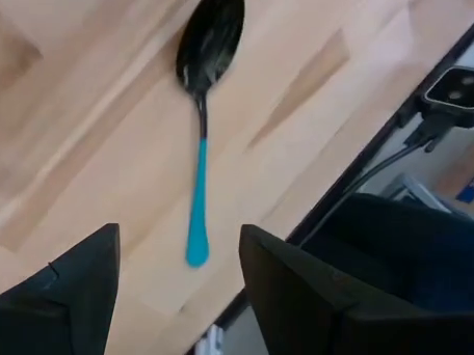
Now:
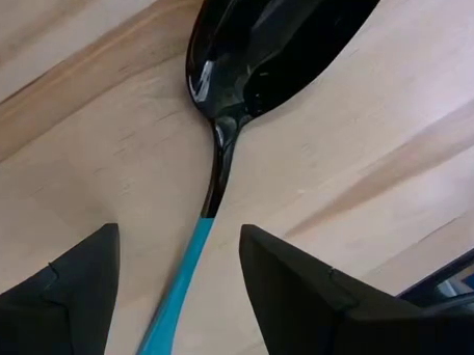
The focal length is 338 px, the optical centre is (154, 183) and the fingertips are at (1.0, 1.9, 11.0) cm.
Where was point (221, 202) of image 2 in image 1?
[208, 132]
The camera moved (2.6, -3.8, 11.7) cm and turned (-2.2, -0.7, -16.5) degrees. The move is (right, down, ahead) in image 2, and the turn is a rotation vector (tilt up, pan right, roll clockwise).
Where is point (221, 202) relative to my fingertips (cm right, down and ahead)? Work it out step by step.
In image 1: (208, 132)
Lens distortion: small
Corrected for the turn = (208, 132) rotated by (2.2, 0.7, 16.5) degrees = (227, 137)
Disparity in y = 137 − 202 = -65 px
Pixels from centre = 137 − 183 = -46 px
Depth = (focal length × move down − pixels from centre × move ahead) / disparity = (338 × (-3.8) − (-46) × 11.7) / (-65) = (-1284.4 − (-538.2)) / (-65) = -746.2 / (-65) = 11.5 cm
Right of the camera = (x − centre x) × depth / focal length = (221 − 154) × 11.5 / 338 = 2.3 cm
Down from the camera = (y − centre y) × depth / focal length = (202 − 183) × 11.5 / 338 = 0.6 cm
Offset = (right, down, depth) − fingertips = (2.3, 0.6, 11.5) − (1.0, 1.9, 11.0) = (1.3, -1.3, 0.5) cm
Between the fingers? maybe
